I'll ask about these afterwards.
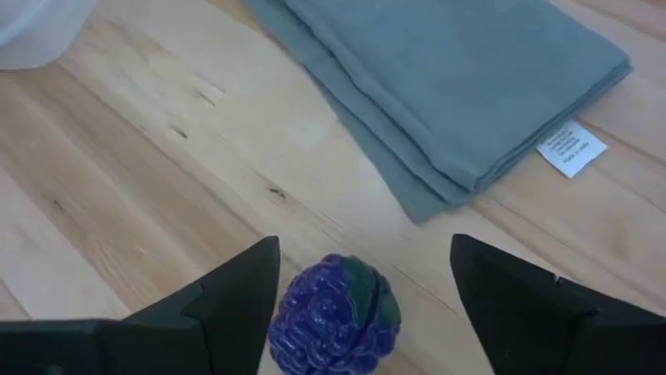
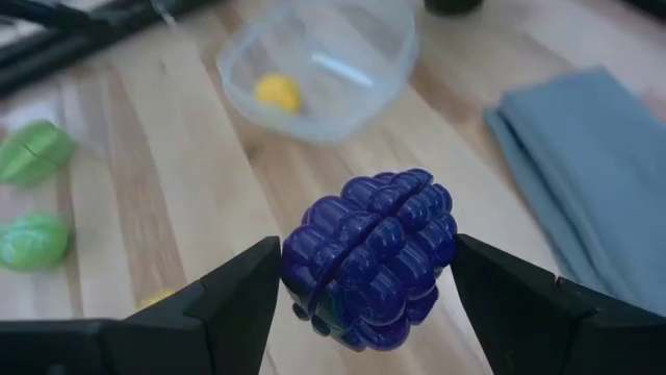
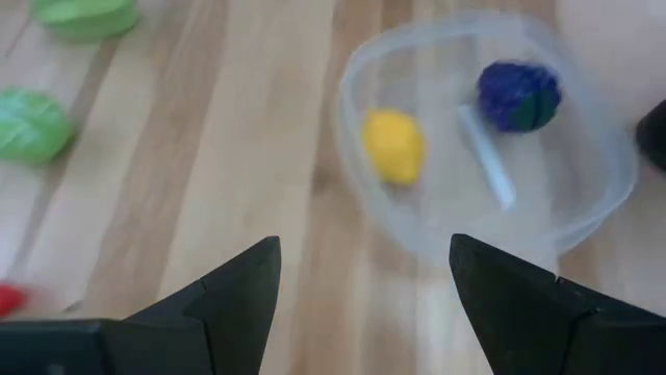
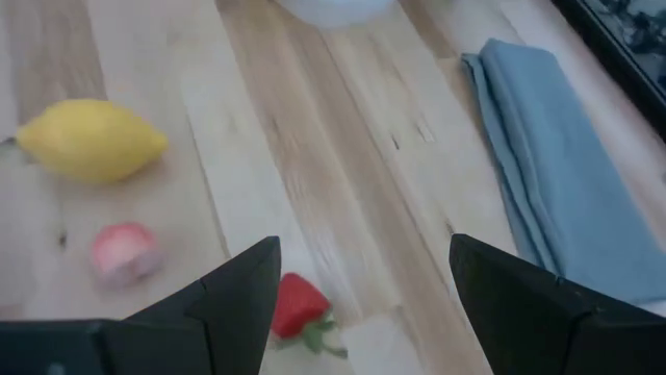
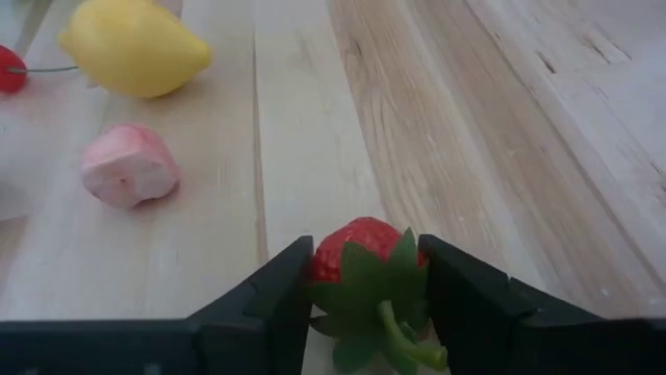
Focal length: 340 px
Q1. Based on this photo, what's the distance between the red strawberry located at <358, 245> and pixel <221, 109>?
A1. 107mm.

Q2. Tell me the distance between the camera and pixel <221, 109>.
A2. 158mm.

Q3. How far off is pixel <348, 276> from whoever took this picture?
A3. 84mm.

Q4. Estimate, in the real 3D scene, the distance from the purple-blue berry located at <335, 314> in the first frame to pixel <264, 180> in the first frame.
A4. 93mm.

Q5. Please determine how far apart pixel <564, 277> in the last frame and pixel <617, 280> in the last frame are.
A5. 15mm.

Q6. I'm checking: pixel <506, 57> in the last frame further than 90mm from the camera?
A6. Yes.

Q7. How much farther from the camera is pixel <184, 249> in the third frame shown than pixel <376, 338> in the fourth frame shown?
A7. 30mm.

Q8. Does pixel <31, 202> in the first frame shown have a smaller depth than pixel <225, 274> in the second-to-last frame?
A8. No.

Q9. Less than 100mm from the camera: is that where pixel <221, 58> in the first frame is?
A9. No.

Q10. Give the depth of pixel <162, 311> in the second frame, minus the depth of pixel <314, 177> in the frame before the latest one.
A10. -167mm.

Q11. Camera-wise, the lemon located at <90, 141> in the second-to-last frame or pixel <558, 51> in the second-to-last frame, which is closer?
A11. The lemon located at <90, 141> in the second-to-last frame.

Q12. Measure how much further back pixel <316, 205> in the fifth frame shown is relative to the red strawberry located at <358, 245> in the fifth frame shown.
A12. 42mm.

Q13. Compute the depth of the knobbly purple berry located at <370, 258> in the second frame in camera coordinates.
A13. 94mm.

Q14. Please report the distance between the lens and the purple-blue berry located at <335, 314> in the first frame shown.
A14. 126mm.

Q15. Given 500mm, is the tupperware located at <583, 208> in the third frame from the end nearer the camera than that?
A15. Yes.

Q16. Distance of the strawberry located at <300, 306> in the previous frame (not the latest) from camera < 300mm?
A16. Yes.

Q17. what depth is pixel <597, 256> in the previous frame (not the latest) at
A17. 243mm.

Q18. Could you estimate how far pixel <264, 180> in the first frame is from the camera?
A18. 192mm.

